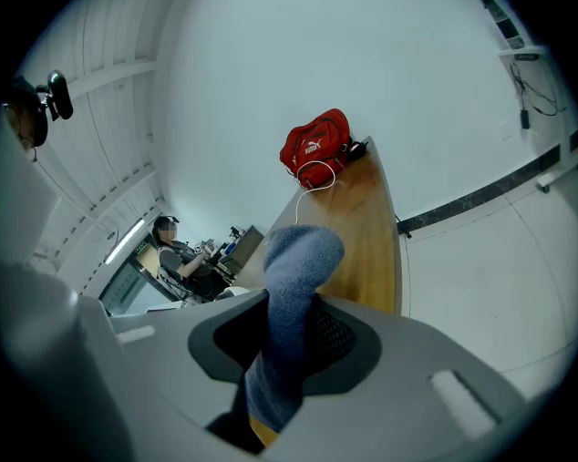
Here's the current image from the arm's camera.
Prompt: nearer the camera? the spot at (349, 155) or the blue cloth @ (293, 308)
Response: blue cloth @ (293, 308)

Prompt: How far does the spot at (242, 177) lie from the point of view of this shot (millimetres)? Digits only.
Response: 1199

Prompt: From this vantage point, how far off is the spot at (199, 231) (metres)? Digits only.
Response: 2.840

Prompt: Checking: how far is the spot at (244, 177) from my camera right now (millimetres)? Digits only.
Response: 1191

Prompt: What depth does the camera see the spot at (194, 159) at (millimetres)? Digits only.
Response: 1281

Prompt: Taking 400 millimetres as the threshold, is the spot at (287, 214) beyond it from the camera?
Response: yes

